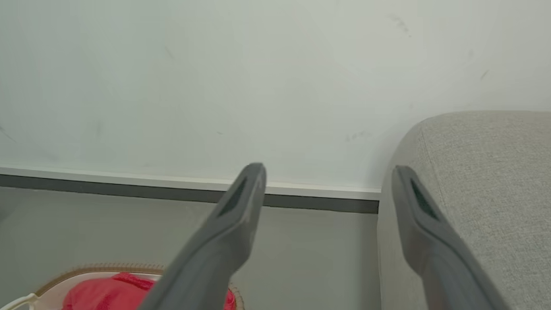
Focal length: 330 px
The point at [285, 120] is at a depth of 66.4 cm.
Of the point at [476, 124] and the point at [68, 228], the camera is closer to the point at [476, 124].
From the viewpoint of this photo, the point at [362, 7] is 51.3 cm away.
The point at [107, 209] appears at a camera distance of 85.1 cm.
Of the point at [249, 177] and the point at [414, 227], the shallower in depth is the point at [414, 227].
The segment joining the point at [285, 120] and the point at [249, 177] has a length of 56.8 cm.
